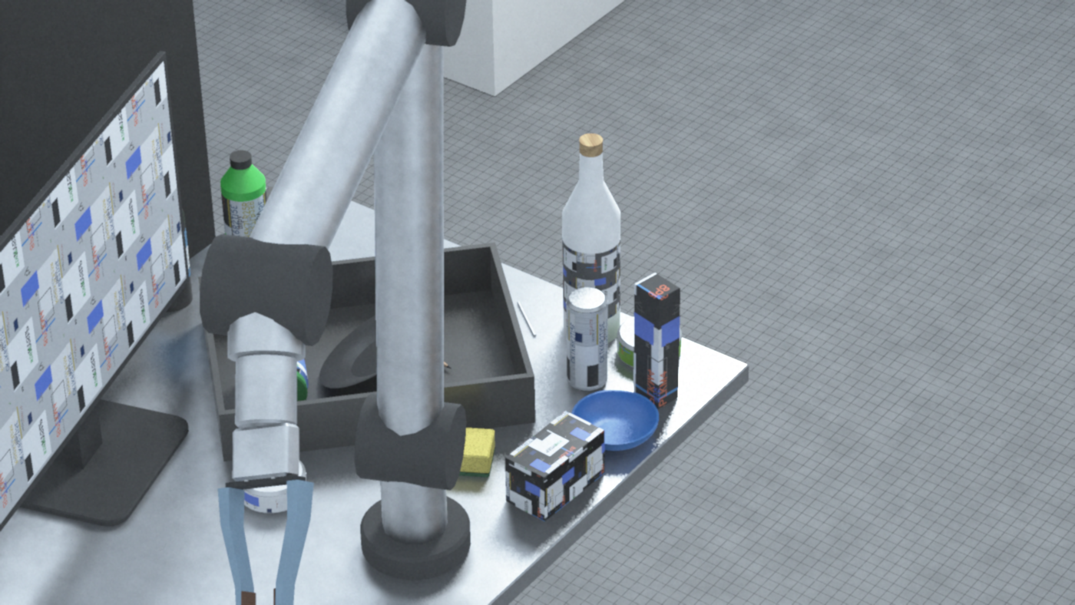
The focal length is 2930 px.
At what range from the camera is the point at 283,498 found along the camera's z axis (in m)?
3.595

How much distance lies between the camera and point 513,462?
357.3cm

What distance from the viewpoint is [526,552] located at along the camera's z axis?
3545 mm

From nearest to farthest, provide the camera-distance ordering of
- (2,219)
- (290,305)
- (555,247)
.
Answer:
(290,305) → (2,219) → (555,247)

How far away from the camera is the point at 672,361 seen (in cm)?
373.8

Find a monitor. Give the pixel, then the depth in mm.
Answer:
(91, 315), 3583 mm

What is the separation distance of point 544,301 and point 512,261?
44.99 inches

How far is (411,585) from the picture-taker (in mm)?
3500

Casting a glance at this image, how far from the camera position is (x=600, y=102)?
5507 mm

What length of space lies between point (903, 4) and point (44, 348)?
273.0cm

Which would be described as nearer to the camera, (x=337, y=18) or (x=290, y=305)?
(x=290, y=305)

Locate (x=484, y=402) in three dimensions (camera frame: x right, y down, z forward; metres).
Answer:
(-0.067, 0.127, 3.713)

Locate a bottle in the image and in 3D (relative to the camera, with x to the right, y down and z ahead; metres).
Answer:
(242, 195), at (-0.405, -0.147, 4.011)

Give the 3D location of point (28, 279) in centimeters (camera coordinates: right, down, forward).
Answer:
(-59.1, -2.6, 339.9)

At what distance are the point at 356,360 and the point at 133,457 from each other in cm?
33.2

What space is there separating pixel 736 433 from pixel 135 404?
1.246 meters

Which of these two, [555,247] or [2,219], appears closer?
[2,219]

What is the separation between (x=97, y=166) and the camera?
3519 mm

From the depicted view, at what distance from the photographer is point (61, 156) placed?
404.7cm
